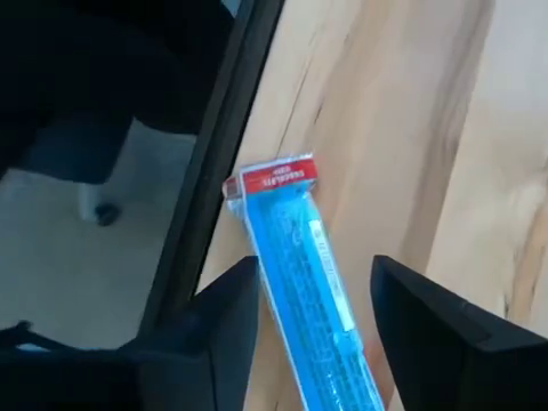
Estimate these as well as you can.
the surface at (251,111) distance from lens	17 cm
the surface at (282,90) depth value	17 cm
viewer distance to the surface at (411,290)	8 cm
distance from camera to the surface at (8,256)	78 cm
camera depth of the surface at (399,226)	16 cm
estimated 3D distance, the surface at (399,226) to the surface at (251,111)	8 cm
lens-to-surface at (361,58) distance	17 cm
